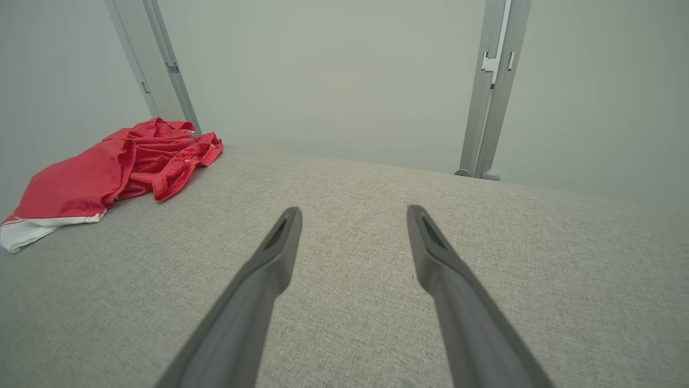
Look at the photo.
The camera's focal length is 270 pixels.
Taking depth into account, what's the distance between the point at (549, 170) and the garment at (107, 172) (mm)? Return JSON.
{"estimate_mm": 845}
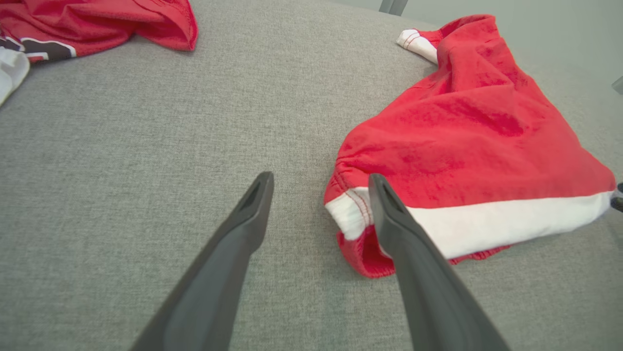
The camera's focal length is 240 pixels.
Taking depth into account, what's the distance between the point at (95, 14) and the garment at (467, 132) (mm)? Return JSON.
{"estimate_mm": 288}
